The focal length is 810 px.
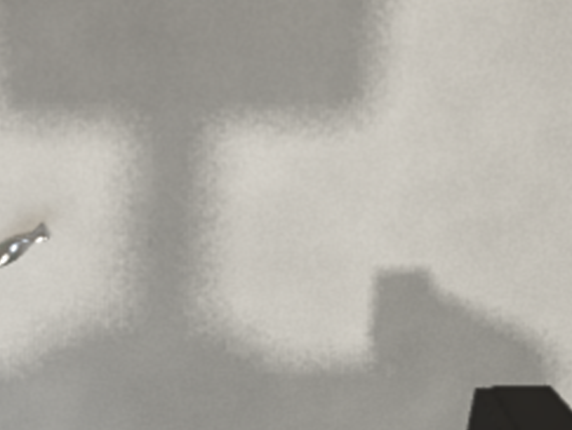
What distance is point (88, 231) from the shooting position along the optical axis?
0.521ft

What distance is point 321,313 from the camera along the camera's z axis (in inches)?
6.84

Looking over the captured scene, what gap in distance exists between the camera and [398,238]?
17.0cm

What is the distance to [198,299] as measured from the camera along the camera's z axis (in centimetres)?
16.8

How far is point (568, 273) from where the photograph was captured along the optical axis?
0.18 meters

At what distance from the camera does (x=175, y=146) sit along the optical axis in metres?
0.16

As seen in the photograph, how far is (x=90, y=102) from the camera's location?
15.0cm

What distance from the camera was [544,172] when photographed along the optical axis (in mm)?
170

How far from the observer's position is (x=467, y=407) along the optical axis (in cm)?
18.8
